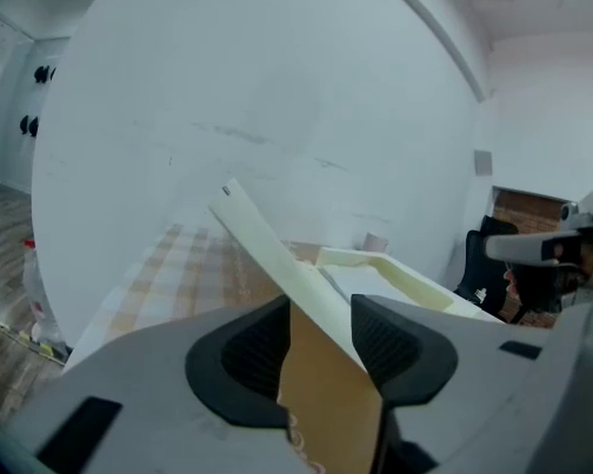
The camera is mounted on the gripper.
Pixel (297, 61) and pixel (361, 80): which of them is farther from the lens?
Pixel (361, 80).
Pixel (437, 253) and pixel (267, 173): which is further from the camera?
Pixel (437, 253).
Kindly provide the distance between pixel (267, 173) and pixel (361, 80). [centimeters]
49.9 cm.
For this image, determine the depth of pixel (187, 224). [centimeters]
48.0 cm.
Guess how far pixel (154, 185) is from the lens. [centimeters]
41.3 cm.
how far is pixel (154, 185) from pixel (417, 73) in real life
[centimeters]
116.8 cm.
